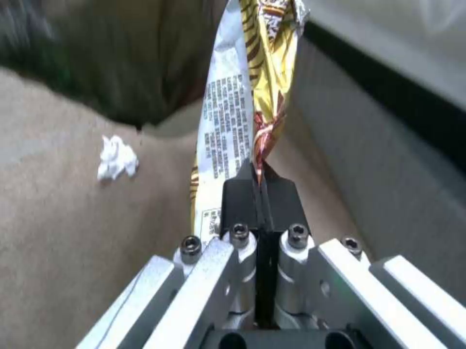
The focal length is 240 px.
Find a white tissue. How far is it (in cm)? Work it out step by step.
Position in the image: (118, 158)
Edge pixels: (117, 135), (117, 176)
Size in pixels = 176 - 135 = 41 px
Real size ≈ 9.5 cm
Distance = focal length · real size / size in pixels = 240 · 9.5 / 41 = 55.6 cm
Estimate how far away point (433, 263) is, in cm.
34.9
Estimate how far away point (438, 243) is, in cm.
33.6
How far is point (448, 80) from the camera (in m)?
0.265
